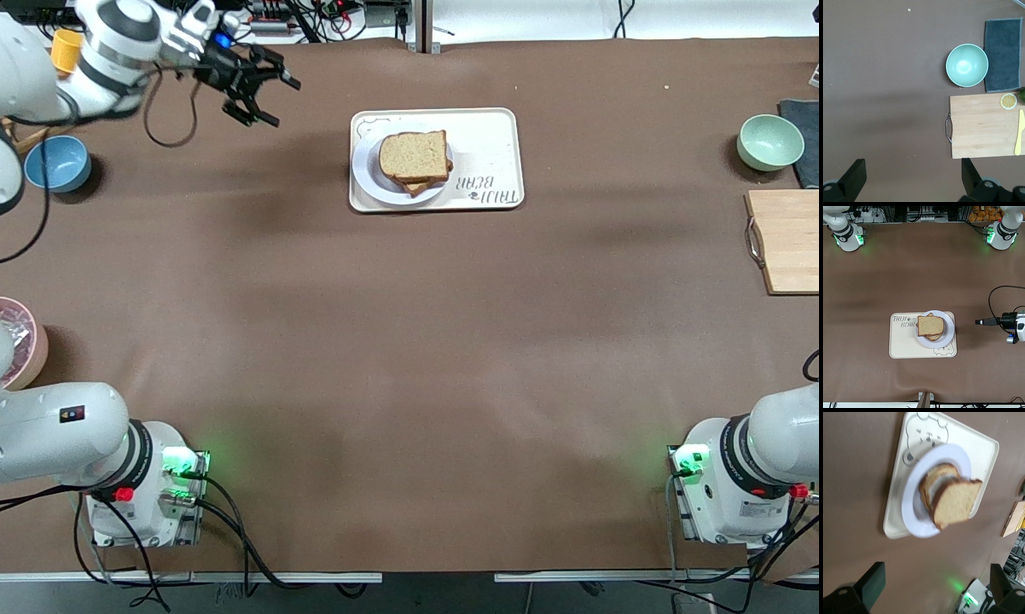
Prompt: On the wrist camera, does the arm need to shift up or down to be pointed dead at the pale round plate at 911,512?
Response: up

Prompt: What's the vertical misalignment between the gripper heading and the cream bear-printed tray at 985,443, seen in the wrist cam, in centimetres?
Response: 20.8 up

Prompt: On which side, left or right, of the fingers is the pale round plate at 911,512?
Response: left

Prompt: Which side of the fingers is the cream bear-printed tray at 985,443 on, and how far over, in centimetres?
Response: 11.3 right

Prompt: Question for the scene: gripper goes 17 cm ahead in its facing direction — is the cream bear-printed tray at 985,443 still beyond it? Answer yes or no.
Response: Yes.

